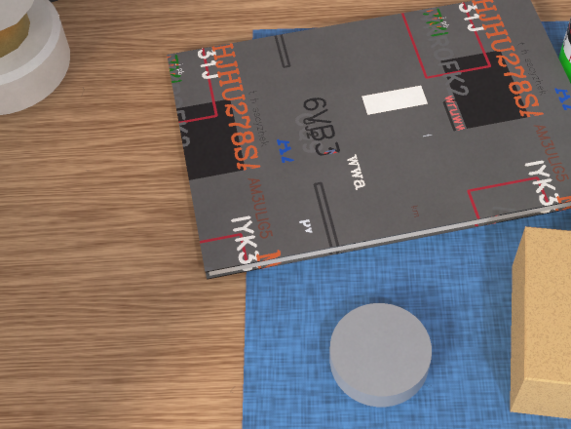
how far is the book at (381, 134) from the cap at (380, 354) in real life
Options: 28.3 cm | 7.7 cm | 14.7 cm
14.7 cm
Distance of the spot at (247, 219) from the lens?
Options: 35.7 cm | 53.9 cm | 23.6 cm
53.9 cm
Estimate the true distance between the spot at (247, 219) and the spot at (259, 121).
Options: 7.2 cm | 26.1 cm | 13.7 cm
7.2 cm
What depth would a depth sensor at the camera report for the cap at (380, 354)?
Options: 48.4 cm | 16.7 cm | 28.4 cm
48.4 cm
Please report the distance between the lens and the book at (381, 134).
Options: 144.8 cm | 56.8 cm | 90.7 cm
56.8 cm
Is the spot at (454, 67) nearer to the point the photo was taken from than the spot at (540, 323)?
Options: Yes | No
No
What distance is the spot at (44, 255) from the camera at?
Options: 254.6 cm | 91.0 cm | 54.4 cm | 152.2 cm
54.4 cm
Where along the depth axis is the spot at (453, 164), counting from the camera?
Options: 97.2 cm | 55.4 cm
55.4 cm
